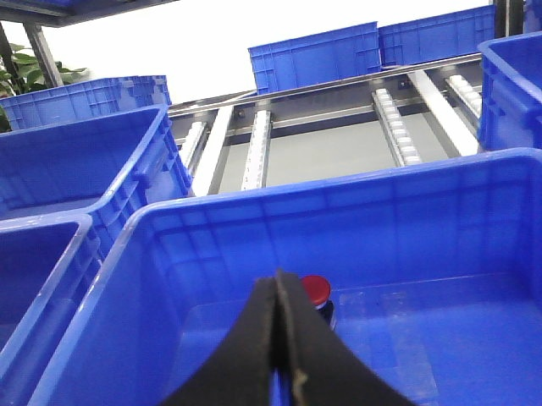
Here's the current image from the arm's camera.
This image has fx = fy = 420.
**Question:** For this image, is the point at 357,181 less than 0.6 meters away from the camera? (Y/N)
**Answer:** Y

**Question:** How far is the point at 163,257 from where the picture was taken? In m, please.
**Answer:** ~0.490 meters

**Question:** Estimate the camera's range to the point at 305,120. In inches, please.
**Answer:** ~43.1 inches

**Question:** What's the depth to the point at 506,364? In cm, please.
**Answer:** ~40.5 centimeters

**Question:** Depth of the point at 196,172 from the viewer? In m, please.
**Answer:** ~0.860 meters

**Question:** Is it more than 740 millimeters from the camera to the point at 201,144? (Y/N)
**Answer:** Y

